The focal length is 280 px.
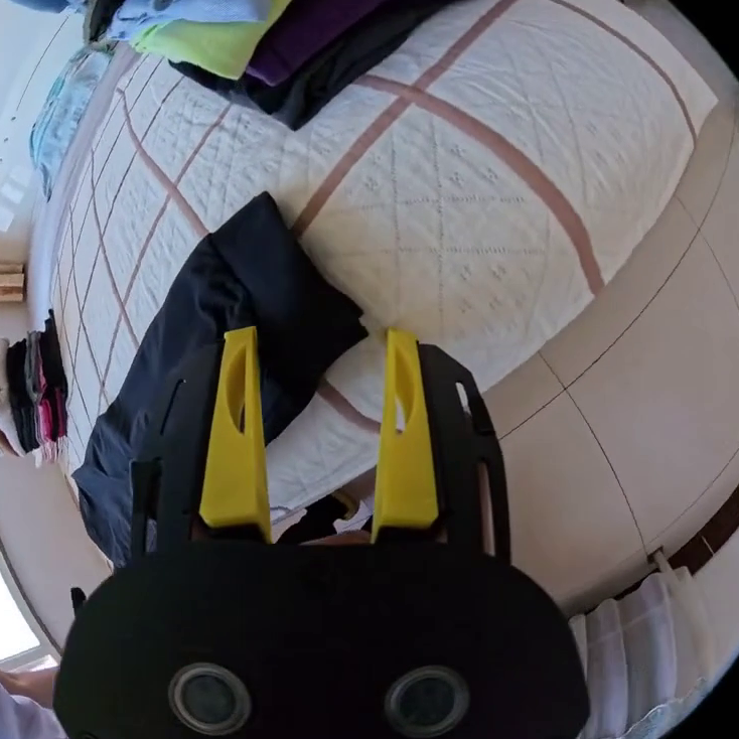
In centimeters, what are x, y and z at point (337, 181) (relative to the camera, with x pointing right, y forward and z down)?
(-1.9, 17.4, -13.3)

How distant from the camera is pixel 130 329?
0.31 meters

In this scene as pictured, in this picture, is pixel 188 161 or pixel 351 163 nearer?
pixel 351 163

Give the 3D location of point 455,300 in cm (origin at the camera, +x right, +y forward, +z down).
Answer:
(5.5, 17.2, -4.3)

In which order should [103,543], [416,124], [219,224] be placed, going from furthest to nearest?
[103,543] → [219,224] → [416,124]

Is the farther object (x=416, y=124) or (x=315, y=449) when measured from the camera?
(x=315, y=449)

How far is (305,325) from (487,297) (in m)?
0.12

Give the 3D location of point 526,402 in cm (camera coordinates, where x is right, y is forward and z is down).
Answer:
(45.1, 74.8, 9.2)

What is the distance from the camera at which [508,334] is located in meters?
0.18

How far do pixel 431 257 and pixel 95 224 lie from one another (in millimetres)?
682

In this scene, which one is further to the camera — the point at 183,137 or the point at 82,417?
the point at 82,417

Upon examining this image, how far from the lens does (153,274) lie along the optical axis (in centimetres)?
27.2

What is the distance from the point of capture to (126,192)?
29.5cm

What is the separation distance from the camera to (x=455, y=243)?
160 millimetres

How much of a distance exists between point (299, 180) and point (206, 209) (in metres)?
0.12

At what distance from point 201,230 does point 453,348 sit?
10.19 inches

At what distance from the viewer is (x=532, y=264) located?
15.6cm

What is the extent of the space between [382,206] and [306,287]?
7.3cm

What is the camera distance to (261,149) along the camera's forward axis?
0.641 ft

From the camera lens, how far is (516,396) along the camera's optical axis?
2.480 feet

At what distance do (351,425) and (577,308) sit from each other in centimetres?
19.6

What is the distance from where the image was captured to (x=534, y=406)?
741 millimetres

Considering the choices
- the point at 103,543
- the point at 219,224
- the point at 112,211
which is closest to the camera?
the point at 219,224
